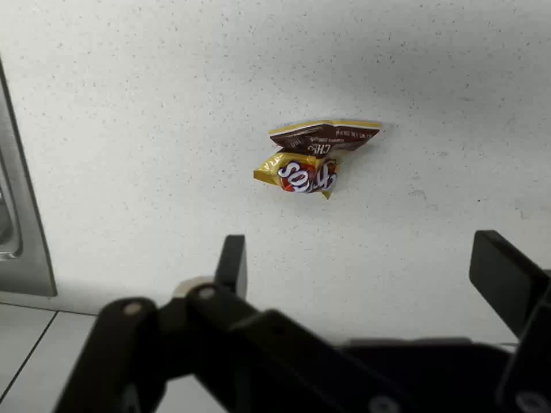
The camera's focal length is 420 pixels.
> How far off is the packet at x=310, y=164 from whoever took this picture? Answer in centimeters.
Approx. 49.1 centimeters.
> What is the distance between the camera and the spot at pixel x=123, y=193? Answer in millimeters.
Approx. 584 millimeters.
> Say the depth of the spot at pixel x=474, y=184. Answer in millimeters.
Approx. 536 millimeters.
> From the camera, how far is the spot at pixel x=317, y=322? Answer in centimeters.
Approx. 71.1 centimeters.
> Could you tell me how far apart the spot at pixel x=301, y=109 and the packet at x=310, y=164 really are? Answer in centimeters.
Approx. 6.7 centimeters.
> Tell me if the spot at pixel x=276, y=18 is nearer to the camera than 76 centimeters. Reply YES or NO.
YES.
